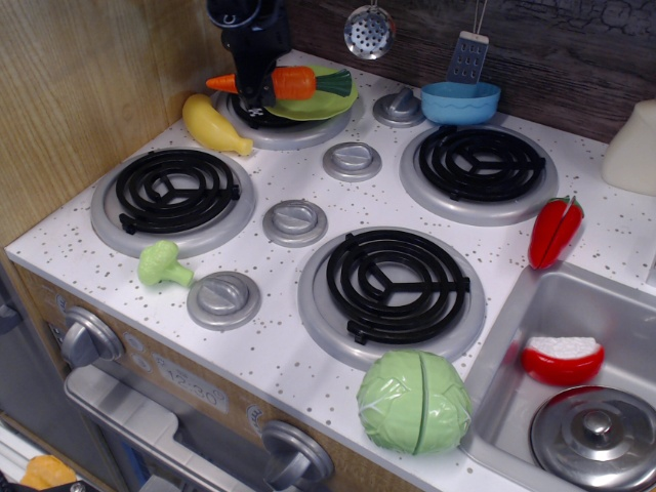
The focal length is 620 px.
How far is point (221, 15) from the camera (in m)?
0.45
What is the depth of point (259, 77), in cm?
48.5
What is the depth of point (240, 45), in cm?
47.7
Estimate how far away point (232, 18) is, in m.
0.45
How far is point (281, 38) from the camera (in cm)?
47.3
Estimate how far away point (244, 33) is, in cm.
46.4
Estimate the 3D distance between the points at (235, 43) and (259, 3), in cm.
3.7
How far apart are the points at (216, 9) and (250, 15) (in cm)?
2.4
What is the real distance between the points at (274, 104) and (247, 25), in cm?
9.1
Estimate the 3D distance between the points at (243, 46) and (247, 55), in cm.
1.2
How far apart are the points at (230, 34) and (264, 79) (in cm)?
4.9
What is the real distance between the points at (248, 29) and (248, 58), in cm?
3.4
